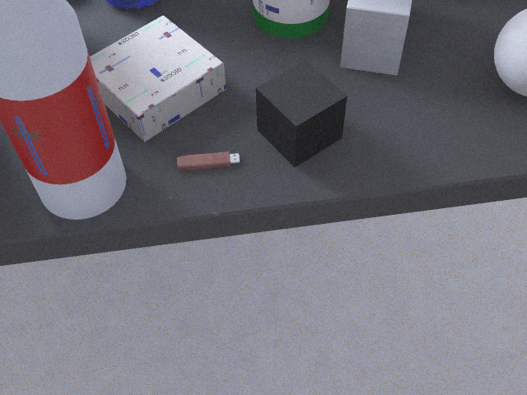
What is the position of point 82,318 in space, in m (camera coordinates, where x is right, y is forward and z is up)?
(-0.349, 1.265, -0.235)

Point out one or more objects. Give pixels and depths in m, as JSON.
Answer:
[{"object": "block", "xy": [300, 113], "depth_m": 0.433}]

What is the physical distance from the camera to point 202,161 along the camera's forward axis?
0.46m

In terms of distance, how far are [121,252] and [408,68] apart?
95.1 centimetres

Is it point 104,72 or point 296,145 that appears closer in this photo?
point 296,145

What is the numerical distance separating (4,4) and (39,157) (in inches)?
4.04

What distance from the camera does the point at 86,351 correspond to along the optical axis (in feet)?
4.02

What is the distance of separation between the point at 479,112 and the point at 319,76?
0.13 metres

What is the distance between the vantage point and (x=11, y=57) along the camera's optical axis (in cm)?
32.4

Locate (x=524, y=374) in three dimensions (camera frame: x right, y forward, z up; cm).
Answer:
(47.3, 118.9, -32.1)

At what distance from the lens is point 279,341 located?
123.3 centimetres

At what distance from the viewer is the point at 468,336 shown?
1.23 meters

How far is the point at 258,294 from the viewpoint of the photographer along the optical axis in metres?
1.29

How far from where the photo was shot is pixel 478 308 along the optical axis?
1.26 meters

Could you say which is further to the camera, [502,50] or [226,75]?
[226,75]

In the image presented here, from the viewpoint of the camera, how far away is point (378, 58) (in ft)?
1.65

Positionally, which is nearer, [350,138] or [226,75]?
[350,138]

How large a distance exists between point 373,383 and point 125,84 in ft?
2.88
